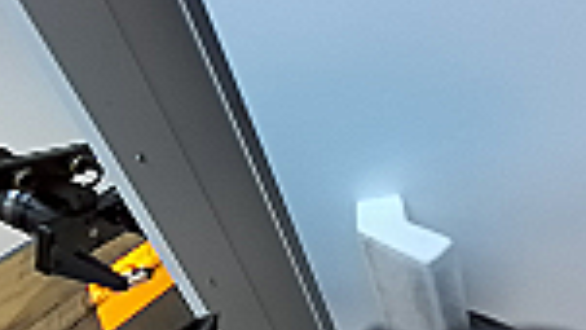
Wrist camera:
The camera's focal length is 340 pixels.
Taking depth into account, the spot at pixel column 25, row 269 and the spot at pixel column 106, row 324 are 4 ft apart.
When the spot at pixel column 25, row 269 and the spot at pixel column 102, row 300 are compared by distance to the camera, the closer is the spot at pixel column 102, row 300.
The segment joining the spot at pixel column 133, row 297 and the spot at pixel column 29, row 137 has a length of 3 ft.
From where the picture was taken, the spot at pixel column 133, row 297 is about 6 ft away.
In this image, the depth of the spot at pixel column 106, row 324 is roughly 6 ft.
By my estimate, the spot at pixel column 91, row 297 is 6 ft from the camera.
The spot at pixel column 29, row 137 is at a depth of 6 ft.
